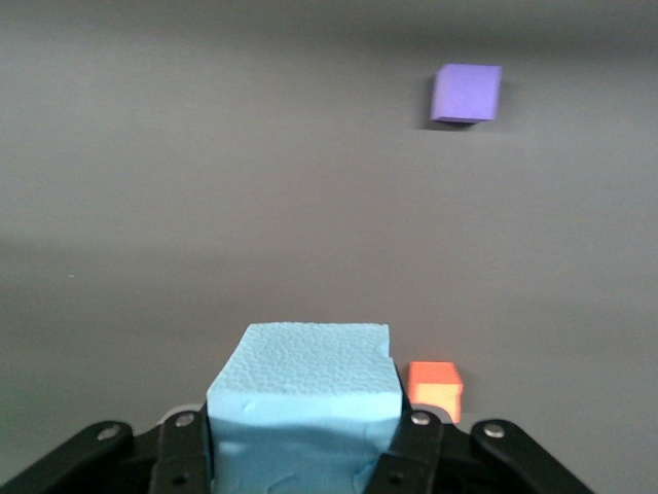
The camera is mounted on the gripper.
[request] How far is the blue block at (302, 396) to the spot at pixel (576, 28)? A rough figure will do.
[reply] 594 millimeters
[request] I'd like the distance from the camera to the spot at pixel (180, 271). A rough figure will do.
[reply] 599 millimeters
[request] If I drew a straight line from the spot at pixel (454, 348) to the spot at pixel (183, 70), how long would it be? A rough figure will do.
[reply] 556 millimeters
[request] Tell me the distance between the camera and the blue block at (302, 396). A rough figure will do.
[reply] 108 millimeters
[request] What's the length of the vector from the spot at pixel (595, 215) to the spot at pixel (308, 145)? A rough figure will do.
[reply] 409 millimeters
